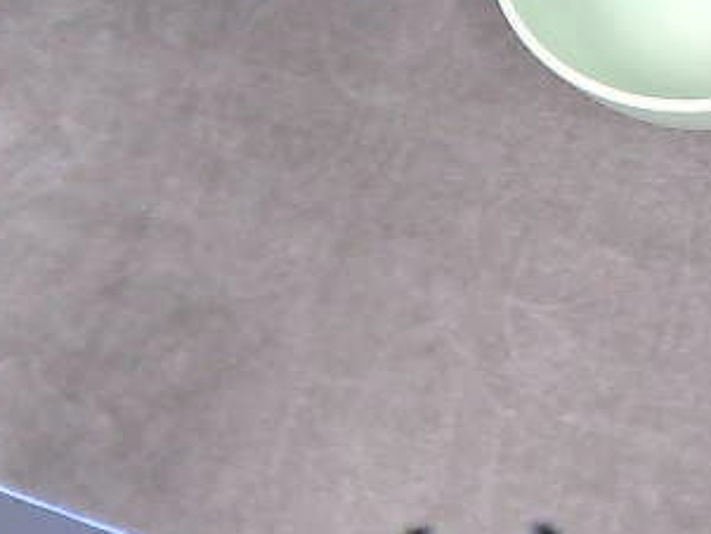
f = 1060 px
Q: Is pixel [12, 495] at less than 71 centimeters from the camera? Yes or no?
A: Yes.
Q: At what distance from the camera does pixel [393, 152] appear in cm? Leave out the unit.
A: 37.4
Q: what's the gap in depth from pixel [390, 417] to pixel [211, 69]
Measure in cm. Leave out the unit.
A: 7.4
Q: Is the distance from the camera to pixel [622, 53] smaller than the distance from the camera to pixel [142, 116]? Yes or no?
A: Yes.
Q: How far into the scene is pixel [206, 391], counting from the camera in cm? Leave out the unit.
A: 37.5
Q: How far apart, point to point, are pixel [622, 53] and pixel [142, 116] in cm? Leave out the unit.
A: 18.8
